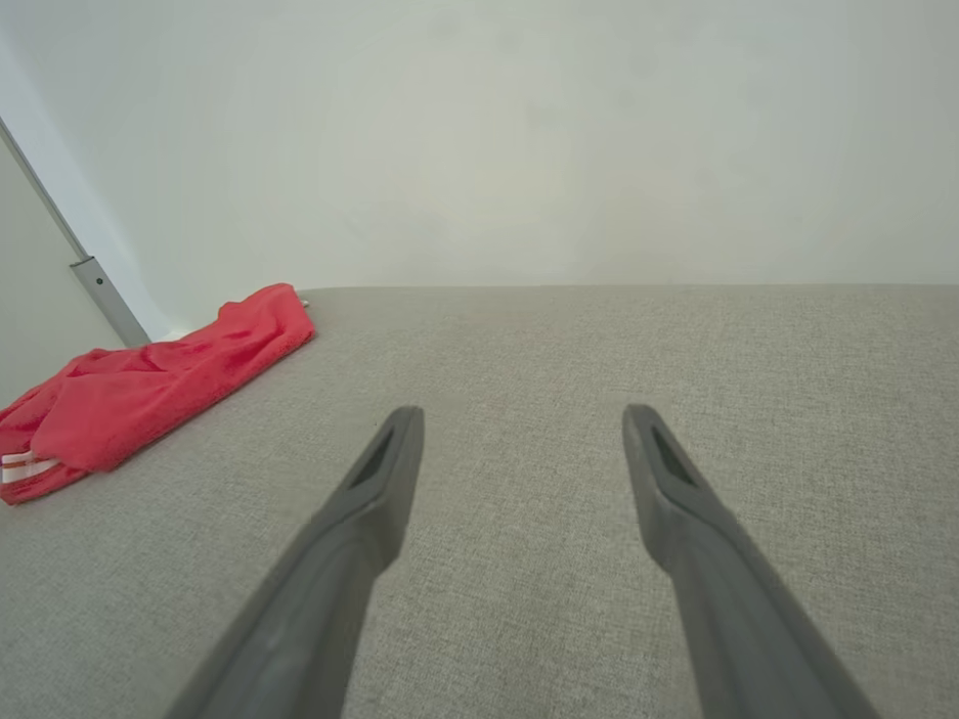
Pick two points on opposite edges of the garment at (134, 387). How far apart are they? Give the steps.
Actual size ≈ 22.8 cm
Edges: (33, 452), (292, 288)
Size in pixels = √((292 - 33)² + (452 - 288)²) = 307 px
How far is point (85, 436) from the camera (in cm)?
29.7
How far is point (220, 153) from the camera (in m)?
0.709
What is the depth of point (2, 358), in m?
0.765
